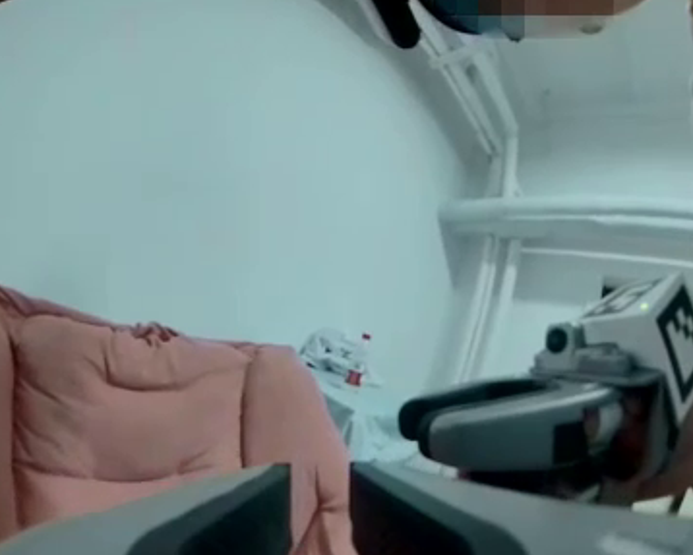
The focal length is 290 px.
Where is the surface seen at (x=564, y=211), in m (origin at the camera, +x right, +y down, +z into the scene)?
(1.337, -0.435, 1.641)

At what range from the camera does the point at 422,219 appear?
6.860ft

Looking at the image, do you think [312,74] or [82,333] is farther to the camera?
[312,74]

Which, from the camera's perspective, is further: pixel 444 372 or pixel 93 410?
pixel 444 372

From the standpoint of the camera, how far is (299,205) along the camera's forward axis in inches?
52.53

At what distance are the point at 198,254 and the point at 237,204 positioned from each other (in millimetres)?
260

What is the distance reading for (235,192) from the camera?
3.640ft

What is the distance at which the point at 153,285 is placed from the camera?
2.930 feet

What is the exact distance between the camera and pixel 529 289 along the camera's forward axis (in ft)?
6.93

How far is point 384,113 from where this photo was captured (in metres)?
1.76

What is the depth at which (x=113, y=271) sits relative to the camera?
2.593 feet

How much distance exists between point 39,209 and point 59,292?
27.4 cm

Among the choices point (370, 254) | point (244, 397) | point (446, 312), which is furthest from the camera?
point (446, 312)

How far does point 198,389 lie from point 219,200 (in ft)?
2.84

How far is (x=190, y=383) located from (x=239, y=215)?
34.13 inches

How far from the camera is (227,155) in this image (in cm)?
107.9

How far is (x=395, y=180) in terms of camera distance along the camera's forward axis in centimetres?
185.3

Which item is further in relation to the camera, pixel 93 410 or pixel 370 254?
pixel 370 254

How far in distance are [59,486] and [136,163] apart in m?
0.99

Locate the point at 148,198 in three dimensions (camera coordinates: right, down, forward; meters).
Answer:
(-0.671, -0.299, 0.871)

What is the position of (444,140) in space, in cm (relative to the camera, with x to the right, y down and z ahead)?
(79.9, -111.7, 230.4)

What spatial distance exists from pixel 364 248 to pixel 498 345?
4.064ft

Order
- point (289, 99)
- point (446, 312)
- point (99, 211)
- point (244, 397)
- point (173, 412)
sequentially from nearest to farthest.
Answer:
point (173, 412), point (244, 397), point (99, 211), point (289, 99), point (446, 312)
